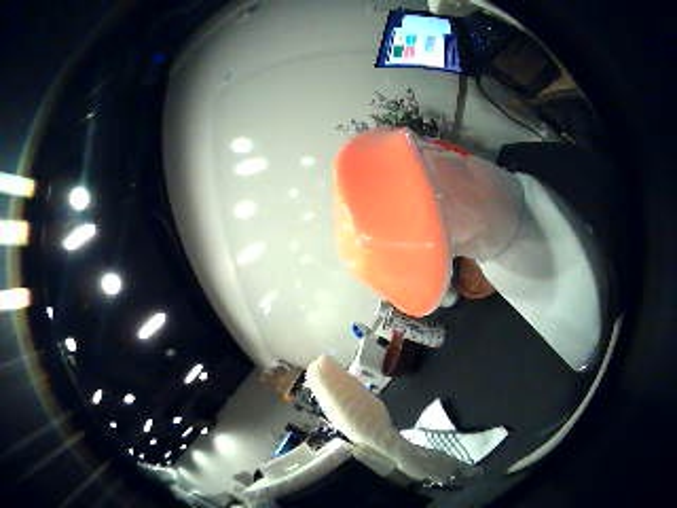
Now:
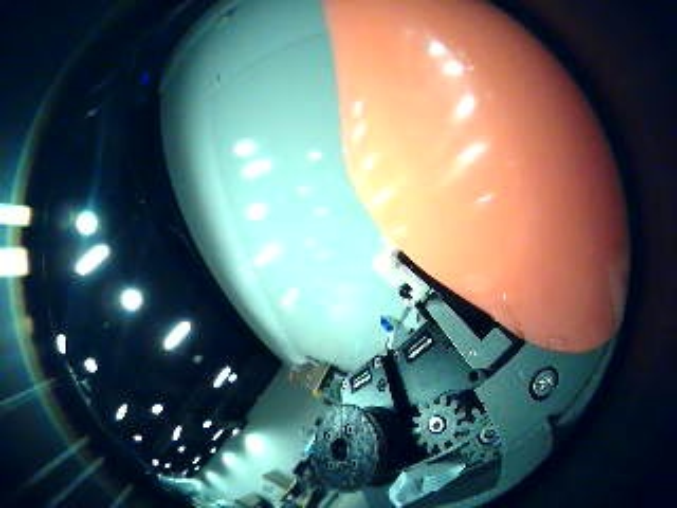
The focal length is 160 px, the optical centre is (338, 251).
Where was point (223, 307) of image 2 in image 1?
[199, 303]
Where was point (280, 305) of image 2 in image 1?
[258, 305]
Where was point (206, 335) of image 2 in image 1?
[180, 330]
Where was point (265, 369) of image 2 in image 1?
[236, 370]
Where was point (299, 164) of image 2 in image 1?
[292, 170]
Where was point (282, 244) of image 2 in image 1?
[266, 244]
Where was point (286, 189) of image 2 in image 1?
[277, 192]
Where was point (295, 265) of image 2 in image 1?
[276, 266]
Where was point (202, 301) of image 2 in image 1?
[178, 295]
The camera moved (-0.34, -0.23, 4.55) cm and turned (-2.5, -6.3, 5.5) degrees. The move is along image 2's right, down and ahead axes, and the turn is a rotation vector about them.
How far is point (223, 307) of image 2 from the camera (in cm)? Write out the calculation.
Match in image 1: (199, 303)
Lens distortion: too large to triangulate
Depth ~ 322.3 cm
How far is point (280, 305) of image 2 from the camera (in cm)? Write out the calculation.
Match in image 1: (258, 305)
Lens distortion: too large to triangulate
Depth ~ 155.4 cm
